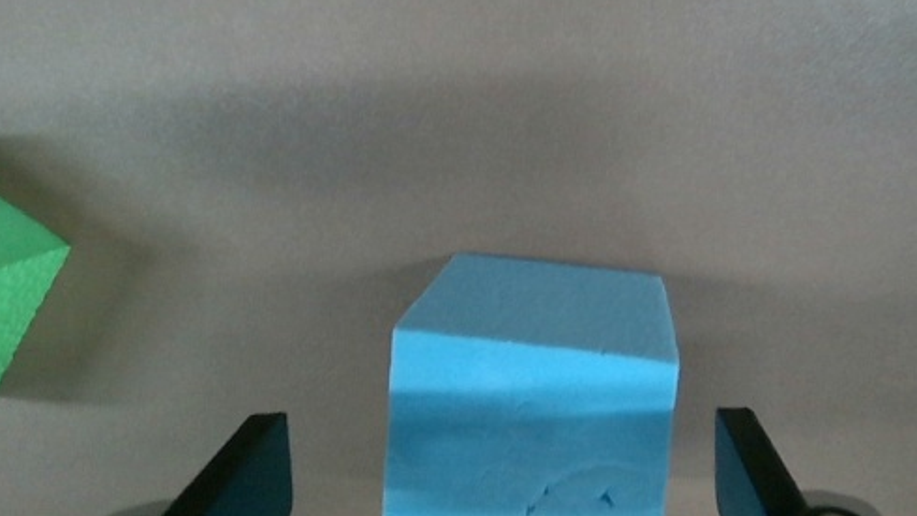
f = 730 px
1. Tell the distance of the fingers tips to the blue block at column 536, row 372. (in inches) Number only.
1.1
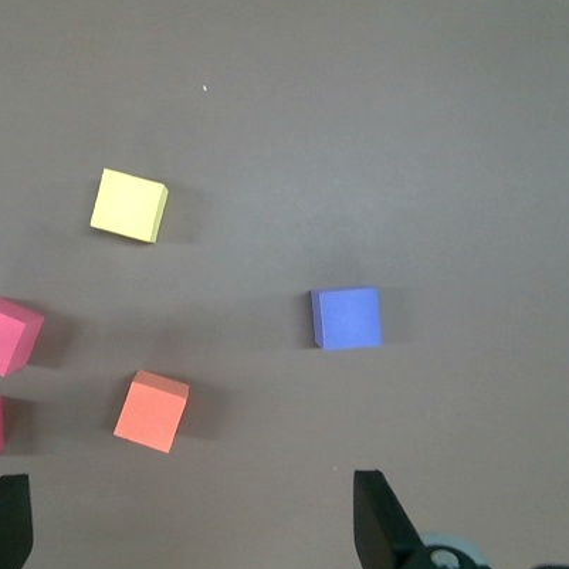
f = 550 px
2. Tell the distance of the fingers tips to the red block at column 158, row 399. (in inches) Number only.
16.0
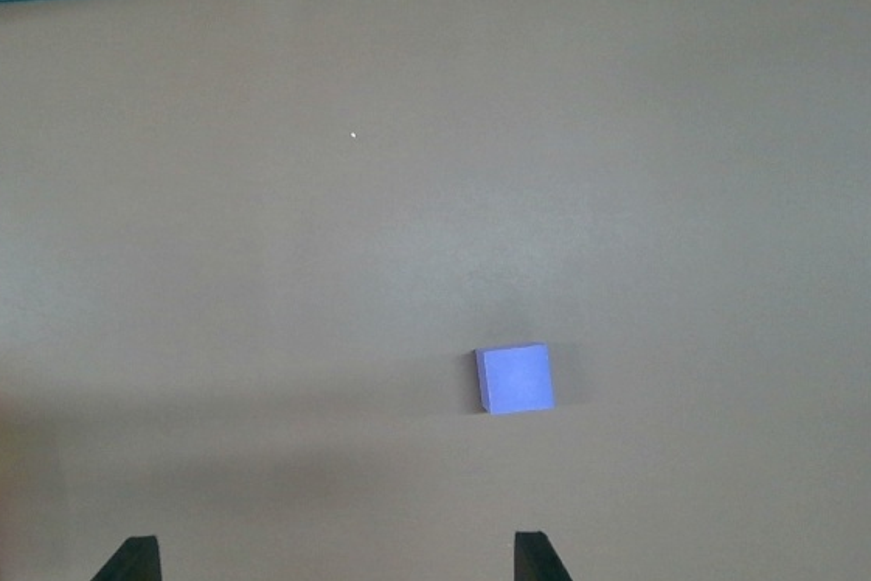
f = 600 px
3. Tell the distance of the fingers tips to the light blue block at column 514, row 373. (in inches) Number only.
16.6
